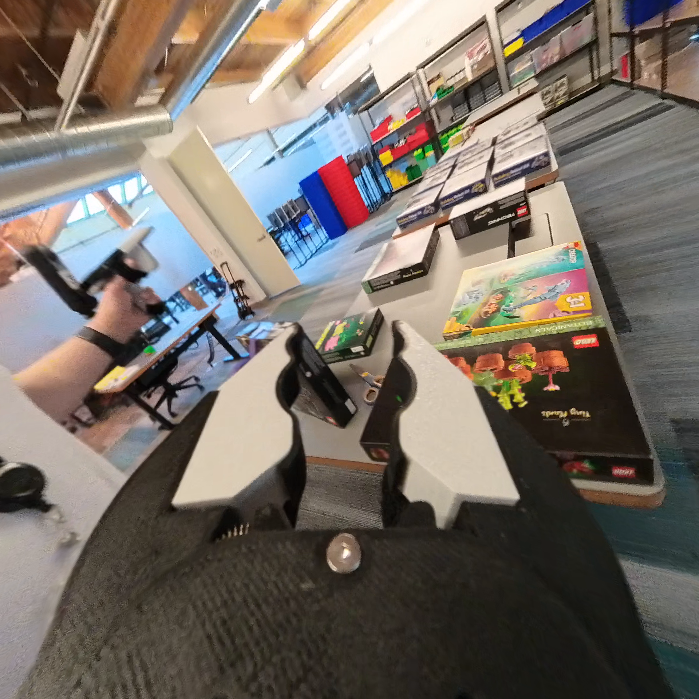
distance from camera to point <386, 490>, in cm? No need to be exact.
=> Around 63 centimeters.
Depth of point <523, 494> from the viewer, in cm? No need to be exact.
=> Around 6 centimeters.
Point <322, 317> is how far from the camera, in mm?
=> Around 3222 millimeters.
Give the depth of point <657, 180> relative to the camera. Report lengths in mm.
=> Around 2047 millimeters.
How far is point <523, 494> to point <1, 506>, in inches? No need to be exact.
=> Around 20 inches.
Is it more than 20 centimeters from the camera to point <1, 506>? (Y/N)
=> Y.
